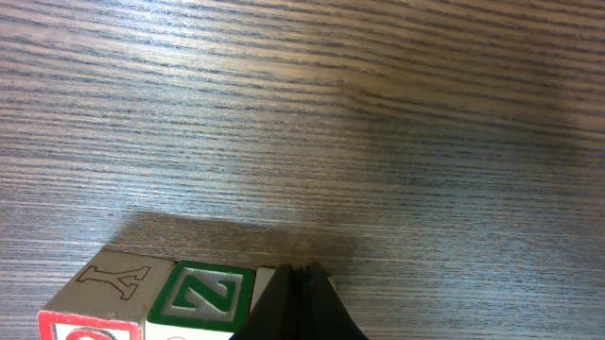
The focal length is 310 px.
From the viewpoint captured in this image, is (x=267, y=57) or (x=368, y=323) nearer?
(x=267, y=57)

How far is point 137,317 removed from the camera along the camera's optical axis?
0.091m

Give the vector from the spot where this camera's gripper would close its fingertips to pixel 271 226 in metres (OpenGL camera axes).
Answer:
(-0.011, 0.013, -0.018)

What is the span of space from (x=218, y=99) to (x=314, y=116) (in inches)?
1.22

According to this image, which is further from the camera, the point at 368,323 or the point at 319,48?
the point at 368,323

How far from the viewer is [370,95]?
0.098 meters

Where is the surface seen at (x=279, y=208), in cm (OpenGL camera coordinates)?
(-0.9, -1.3, -11.1)

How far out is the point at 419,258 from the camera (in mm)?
120

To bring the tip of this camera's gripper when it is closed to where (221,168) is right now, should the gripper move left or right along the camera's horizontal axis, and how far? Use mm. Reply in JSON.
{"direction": "left", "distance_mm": 27}

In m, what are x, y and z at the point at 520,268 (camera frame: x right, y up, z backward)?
(0.088, -0.040, -0.123)

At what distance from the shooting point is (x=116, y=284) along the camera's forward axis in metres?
0.100

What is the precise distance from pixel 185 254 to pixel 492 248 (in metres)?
0.119

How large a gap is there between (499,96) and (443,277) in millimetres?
72

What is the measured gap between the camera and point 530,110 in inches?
3.95

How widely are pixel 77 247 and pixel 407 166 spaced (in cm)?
12.6

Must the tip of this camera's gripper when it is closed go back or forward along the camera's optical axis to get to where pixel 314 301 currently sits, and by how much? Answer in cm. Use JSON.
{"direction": "back", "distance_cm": 2.7}

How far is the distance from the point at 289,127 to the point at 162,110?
41 mm

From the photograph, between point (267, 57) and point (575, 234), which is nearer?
point (267, 57)

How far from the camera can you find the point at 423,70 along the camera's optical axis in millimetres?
95

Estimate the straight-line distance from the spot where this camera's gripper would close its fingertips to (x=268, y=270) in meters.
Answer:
0.026

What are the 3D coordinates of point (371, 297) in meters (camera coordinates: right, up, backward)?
(0.028, -0.052, -0.126)

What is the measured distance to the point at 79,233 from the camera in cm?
11.3

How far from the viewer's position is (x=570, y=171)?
0.108m

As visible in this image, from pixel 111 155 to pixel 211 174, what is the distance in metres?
0.034

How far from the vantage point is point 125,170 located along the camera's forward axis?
105mm
